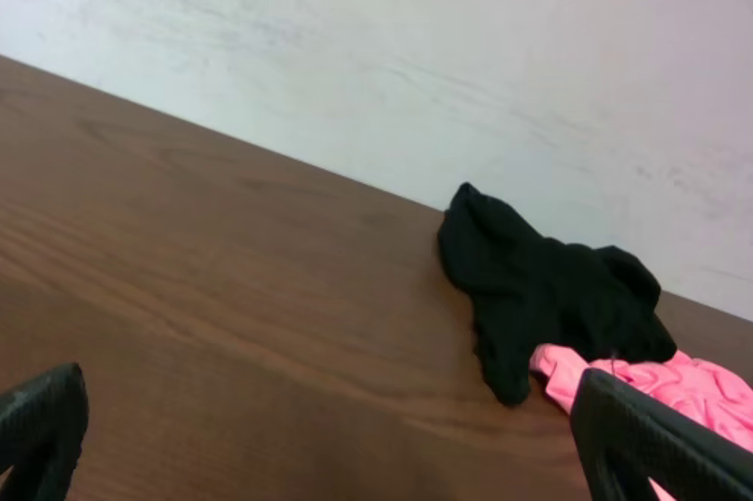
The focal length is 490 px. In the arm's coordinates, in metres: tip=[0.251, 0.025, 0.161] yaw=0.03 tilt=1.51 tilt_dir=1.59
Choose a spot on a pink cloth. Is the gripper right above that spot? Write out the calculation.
Pink cloth: pixel (686, 381)
Going straight down, the gripper lands: below the image
Offset right in the image ≈ 0.341 m
Offset up in the image ≈ 0.230 m
Image right, in the arm's axes = (cos(yaw), sin(yaw)) = (cos(0.03), sin(0.03)) = (1.000, 0.030)
Image up, in the arm's axes = (-sin(yaw), cos(yaw)) = (-0.030, 1.000)
Move = offset right × image right + offset up × image up = 0.341 × (1.000, 0.030) + 0.230 × (-0.030, 1.000) = (0.334, 0.240) m
Target = tip + move = (0.251, 0.025) + (0.334, 0.240) = (0.585, 0.265) m
Length of the move = √(0.334² + 0.240²) = 0.411 m
Lined up (within 0.02 m)? 0.411 ≥ 0.02, so no
